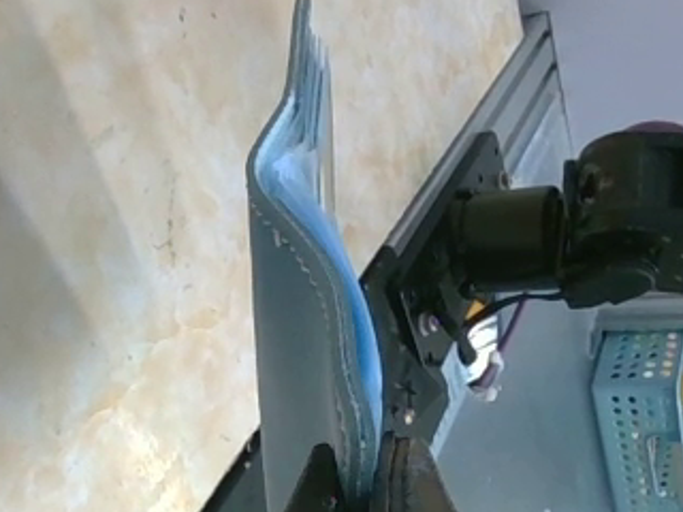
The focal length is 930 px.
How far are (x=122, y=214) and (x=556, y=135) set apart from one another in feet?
1.855

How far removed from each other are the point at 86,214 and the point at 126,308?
0.117ft

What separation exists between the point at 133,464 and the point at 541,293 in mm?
313

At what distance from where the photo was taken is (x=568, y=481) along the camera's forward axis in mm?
797

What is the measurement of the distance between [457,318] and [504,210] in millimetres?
69

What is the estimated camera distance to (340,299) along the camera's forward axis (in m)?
0.139

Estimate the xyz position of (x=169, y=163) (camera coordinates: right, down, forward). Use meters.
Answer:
(-0.062, -0.033, 0.341)

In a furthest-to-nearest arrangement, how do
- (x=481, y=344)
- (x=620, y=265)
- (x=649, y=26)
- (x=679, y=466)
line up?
1. (x=679, y=466)
2. (x=649, y=26)
3. (x=481, y=344)
4. (x=620, y=265)

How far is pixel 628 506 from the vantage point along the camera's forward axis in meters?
0.915

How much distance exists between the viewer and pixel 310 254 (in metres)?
0.147

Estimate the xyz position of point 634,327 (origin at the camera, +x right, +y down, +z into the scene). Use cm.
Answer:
(29.0, 7.1, 89.8)

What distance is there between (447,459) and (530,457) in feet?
0.567

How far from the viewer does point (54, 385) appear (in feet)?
0.929

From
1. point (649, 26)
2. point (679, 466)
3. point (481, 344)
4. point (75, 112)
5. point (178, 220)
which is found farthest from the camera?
point (679, 466)

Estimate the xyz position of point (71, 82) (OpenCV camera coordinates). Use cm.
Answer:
(-8.5, -5.4, 29.9)

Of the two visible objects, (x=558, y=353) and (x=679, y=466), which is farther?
(x=679, y=466)

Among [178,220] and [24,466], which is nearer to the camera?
[24,466]

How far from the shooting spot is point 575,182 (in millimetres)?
521

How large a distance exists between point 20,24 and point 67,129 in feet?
0.108

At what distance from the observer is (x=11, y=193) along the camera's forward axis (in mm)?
274

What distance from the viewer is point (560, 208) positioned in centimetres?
53.4

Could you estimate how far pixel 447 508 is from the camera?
11.2 centimetres

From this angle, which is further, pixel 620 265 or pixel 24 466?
pixel 620 265
